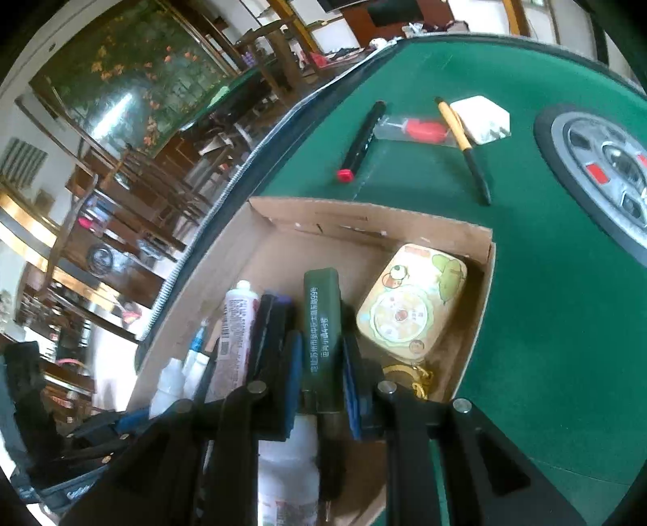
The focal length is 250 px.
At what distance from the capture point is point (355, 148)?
0.739 ft

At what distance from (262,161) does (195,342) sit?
250 millimetres

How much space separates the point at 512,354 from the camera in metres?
0.100

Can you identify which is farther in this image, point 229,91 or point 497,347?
point 229,91

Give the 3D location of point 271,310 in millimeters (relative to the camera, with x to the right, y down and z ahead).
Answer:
(-32, 23, 157)

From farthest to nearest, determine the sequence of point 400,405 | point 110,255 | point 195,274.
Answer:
point 110,255 → point 195,274 → point 400,405

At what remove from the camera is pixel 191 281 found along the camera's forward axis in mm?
198

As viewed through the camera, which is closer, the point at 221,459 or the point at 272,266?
the point at 221,459

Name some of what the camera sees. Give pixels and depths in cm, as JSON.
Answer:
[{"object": "green pen", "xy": [322, 324], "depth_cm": 12.5}]

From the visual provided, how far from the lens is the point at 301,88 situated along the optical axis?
43.30 inches

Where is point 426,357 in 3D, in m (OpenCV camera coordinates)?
(0.056, 0.044, 0.120)

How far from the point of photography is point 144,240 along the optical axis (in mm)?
1767

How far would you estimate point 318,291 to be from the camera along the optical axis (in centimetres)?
13.6

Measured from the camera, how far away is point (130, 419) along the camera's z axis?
12.6 cm

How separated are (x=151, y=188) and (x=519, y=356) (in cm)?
230.1

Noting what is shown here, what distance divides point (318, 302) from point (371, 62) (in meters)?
0.517

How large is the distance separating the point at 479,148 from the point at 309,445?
25.6cm

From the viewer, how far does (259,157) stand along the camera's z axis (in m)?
0.325
